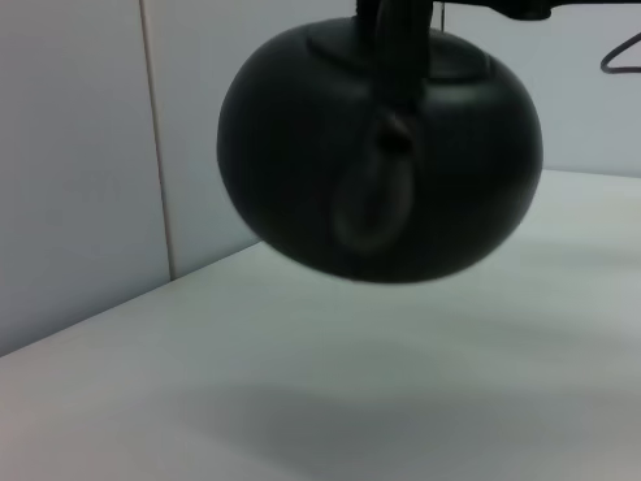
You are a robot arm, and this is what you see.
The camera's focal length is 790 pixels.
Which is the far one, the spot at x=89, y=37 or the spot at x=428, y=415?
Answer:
The spot at x=89, y=37.
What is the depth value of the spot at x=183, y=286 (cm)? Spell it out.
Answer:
Fifty-four centimetres.
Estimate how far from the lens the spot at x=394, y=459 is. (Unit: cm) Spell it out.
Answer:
Thirty-four centimetres.
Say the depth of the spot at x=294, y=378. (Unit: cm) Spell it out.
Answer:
Forty-one centimetres.
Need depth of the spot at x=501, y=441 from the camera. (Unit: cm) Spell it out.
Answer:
Thirty-five centimetres.
